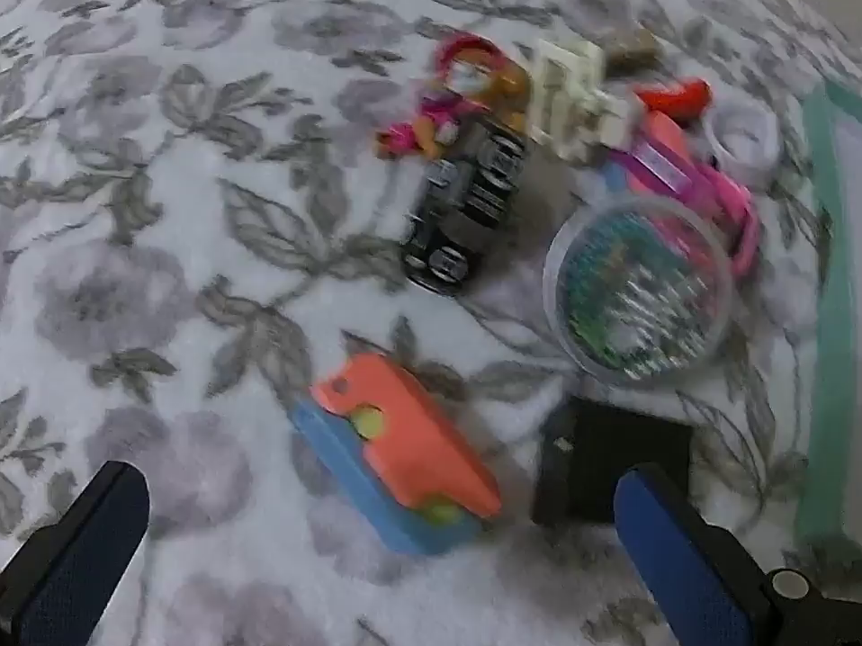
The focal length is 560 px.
Does the orange-and-blue toy come in wider than 1.9 centimetres? Answer in JSON.
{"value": true}
Toward which side of the frame must the flowered cloth @ 77,208 be moved to get to the orange-and-blue toy? Say left or right. Answer in JSON.
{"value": "right"}
which way does the flowered cloth @ 77,208 move in the image to get to the orange-and-blue toy, up or down? Answer in JSON.
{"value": "down"}
